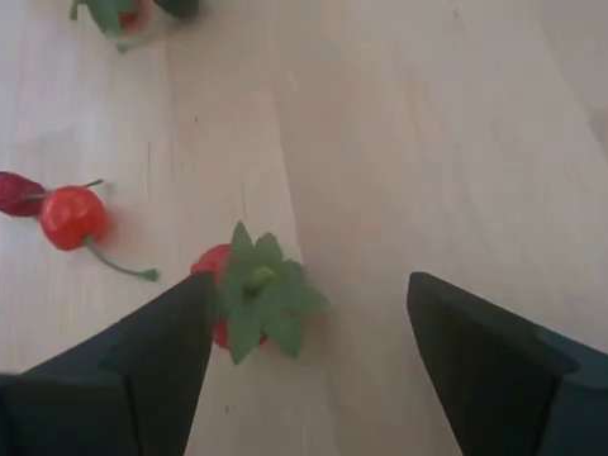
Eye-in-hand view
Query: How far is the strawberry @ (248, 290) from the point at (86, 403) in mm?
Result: 74
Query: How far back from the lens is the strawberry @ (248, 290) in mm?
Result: 118
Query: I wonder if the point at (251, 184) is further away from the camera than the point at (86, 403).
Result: Yes
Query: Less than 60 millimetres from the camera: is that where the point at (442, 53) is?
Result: No
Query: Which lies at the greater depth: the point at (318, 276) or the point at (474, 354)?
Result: point at (318, 276)
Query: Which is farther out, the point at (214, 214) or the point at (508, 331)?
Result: point at (214, 214)
